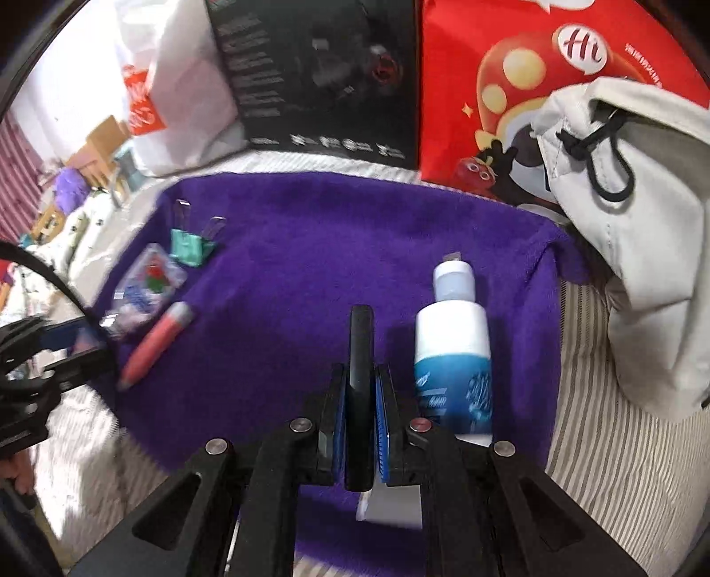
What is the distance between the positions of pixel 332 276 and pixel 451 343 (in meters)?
0.092

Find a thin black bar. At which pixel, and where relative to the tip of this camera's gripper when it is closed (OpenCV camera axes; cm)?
[360, 342], offset (-0.1, -2.0, -1.5)

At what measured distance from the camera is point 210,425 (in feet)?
0.439

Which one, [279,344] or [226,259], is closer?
[279,344]

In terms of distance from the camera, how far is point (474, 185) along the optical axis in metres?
0.194

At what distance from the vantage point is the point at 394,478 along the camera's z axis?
0.214 ft

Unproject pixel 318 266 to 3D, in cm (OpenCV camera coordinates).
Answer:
(-2.8, -2.4, 18.0)

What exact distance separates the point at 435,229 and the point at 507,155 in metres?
0.082

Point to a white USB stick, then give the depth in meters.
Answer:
[454,280], 0.142 meters

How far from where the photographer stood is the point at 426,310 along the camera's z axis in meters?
0.126

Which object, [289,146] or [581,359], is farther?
[289,146]

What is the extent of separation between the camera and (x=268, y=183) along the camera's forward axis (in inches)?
7.60

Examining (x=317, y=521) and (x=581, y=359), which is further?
(x=581, y=359)

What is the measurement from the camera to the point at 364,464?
9.5 centimetres

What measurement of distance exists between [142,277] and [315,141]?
0.690 ft

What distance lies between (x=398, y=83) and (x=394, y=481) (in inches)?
9.58

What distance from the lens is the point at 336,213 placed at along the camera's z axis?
0.190 m

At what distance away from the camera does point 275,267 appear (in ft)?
0.604

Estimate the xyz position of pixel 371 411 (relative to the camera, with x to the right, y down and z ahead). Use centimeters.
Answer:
(0.4, 4.4, 10.4)
